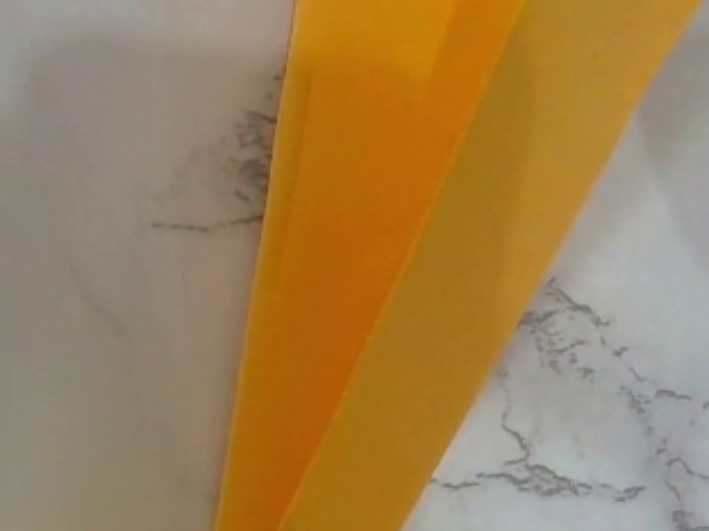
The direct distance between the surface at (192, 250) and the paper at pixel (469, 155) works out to 4.0 centimetres.
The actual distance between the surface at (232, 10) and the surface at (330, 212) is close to 2.3 centimetres.
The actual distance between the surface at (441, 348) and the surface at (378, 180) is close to 2.2 centimetres.
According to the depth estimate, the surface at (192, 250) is 8.7 centimetres from the camera.
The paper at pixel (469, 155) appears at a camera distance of 11.1 centimetres.
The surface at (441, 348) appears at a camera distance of 10.7 centimetres.
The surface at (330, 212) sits 9.6 centimetres from the camera.
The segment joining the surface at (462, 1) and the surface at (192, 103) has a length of 3.9 centimetres.
